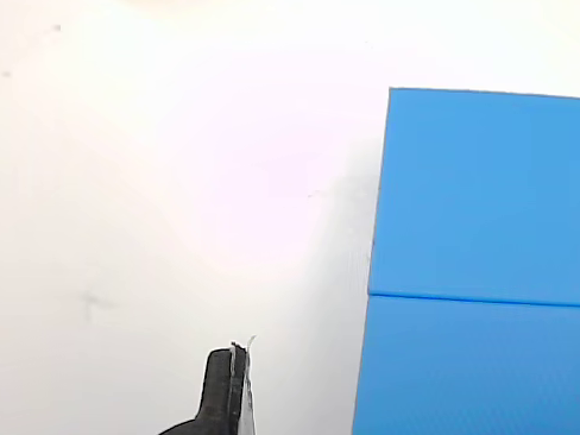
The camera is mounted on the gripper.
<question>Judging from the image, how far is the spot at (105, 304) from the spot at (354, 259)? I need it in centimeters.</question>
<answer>The distance is about 7.8 cm.</answer>
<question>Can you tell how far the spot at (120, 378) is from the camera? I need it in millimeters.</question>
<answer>237 mm or so.</answer>
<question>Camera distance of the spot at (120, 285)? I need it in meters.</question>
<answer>0.248 m or so.</answer>
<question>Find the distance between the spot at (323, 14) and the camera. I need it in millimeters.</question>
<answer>Maybe 274 mm.</answer>
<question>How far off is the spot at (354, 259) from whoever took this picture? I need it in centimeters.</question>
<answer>Its depth is about 23.8 cm.</answer>
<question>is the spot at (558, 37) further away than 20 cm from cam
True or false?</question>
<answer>true</answer>
